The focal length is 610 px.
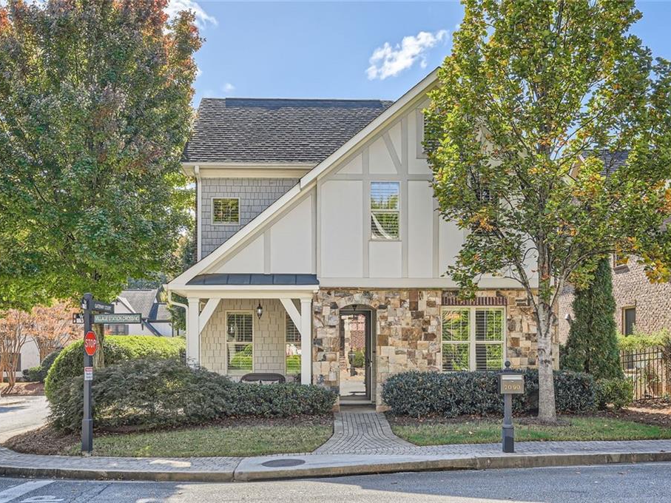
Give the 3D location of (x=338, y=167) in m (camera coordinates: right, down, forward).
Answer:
(0.07, -2.02, 14.70)

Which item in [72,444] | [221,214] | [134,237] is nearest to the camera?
[72,444]

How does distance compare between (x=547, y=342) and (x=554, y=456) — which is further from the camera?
(x=547, y=342)

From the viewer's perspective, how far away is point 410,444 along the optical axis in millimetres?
10703

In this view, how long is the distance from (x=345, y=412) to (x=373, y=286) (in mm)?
3036

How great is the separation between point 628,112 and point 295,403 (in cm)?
898

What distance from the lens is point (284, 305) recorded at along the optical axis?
14.2 metres

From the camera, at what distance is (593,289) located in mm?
14651

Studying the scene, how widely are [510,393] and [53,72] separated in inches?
459

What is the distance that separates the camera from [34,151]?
42.4 ft

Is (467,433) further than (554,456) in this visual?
Yes

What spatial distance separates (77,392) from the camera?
1201 cm

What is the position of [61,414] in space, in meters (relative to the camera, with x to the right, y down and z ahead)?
(-5.54, 3.29, 12.28)

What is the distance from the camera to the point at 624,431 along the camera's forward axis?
11201 mm

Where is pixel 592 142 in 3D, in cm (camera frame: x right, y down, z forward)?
(509, -216, 1208)

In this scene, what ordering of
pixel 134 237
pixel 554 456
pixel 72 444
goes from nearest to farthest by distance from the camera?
pixel 554 456, pixel 72 444, pixel 134 237

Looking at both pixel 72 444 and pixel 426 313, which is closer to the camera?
pixel 72 444

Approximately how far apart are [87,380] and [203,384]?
9.57 feet

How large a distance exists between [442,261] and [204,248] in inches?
250

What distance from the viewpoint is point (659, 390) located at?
15.7m

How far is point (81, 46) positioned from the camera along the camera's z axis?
543 inches

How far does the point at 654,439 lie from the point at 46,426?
12245mm

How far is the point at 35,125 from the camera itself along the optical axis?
12451mm
